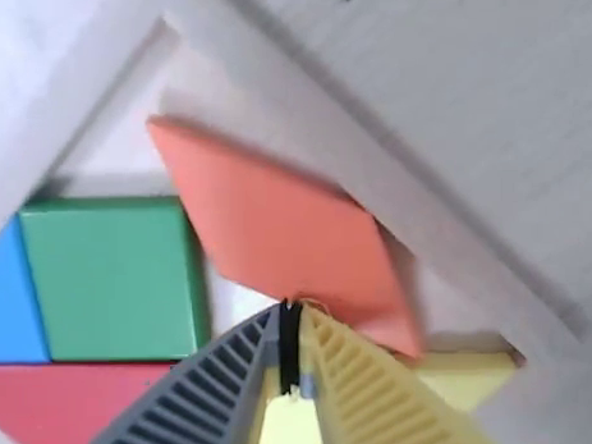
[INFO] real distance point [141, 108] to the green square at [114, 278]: 3.7 centimeters.
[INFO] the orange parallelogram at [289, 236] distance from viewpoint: 12.3 centimeters.
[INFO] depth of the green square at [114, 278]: 12.7 centimeters.
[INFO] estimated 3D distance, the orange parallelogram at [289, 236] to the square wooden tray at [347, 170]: 1.8 centimeters.
